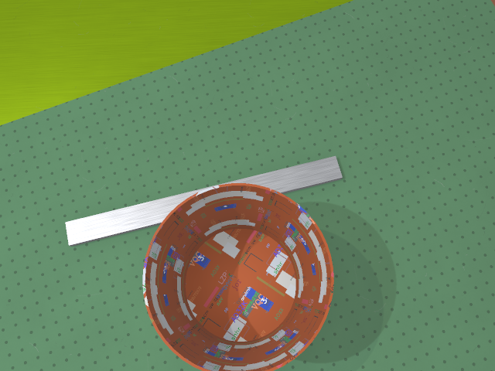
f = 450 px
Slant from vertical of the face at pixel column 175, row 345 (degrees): 7
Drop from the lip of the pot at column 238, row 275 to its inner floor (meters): 0.090
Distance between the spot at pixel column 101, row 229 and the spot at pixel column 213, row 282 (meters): 0.097
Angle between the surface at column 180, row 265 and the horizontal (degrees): 83
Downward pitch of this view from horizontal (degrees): 75
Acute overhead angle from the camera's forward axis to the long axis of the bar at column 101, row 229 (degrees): 76
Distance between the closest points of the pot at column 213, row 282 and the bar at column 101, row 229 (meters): 0.016
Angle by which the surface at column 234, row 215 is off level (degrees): 83
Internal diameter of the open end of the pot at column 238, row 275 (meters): 0.106
